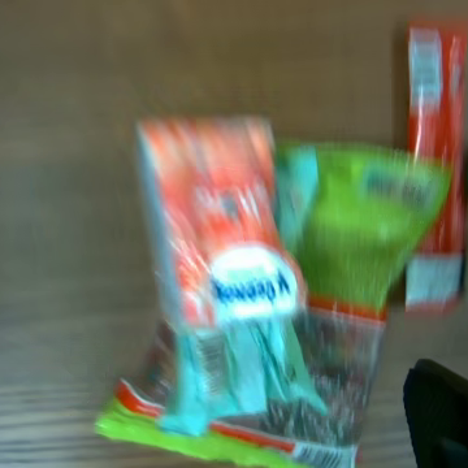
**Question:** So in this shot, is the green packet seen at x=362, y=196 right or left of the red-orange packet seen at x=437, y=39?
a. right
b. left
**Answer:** b. left

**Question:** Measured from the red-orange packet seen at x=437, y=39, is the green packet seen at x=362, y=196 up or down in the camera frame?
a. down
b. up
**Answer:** a. down

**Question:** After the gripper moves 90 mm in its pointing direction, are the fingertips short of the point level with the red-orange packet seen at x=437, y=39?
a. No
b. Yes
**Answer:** b. Yes

